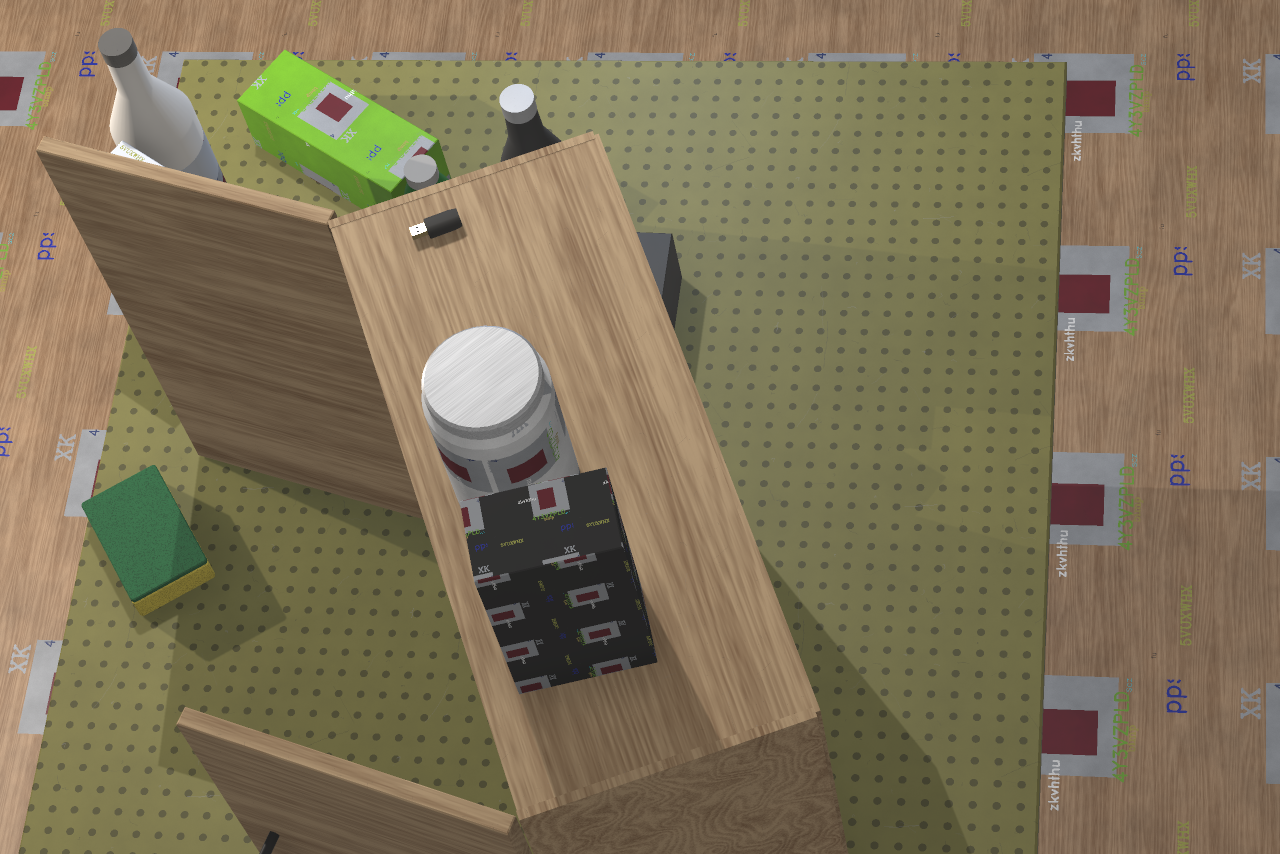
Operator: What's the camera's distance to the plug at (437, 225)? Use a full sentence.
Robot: The camera is separated from the plug at (437, 225) by 2.21 m.
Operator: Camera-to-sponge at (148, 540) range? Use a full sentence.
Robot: The range from the camera to the sponge at (148, 540) is 2.66 m.
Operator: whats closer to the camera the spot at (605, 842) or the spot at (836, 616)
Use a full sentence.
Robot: In the comparison between the spot at (605, 842) and the spot at (836, 616), the closer to the camera is the spot at (605, 842).
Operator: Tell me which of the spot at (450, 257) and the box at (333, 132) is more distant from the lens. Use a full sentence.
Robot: Between the box at (333, 132) and the spot at (450, 257), the one that lies farther from the camera is the box at (333, 132).
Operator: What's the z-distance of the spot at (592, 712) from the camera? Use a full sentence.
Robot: The spot at (592, 712) appears at a camera distance of 2.02 m.
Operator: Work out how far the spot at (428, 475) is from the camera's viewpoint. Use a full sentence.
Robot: The spot at (428, 475) lies at roughly 2.13 m from the camera.
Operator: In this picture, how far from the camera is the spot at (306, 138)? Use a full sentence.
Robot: The spot at (306, 138) sits 2.80 m from the camera.
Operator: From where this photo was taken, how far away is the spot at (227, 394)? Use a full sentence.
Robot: The spot at (227, 394) appears at a camera distance of 2.59 m.
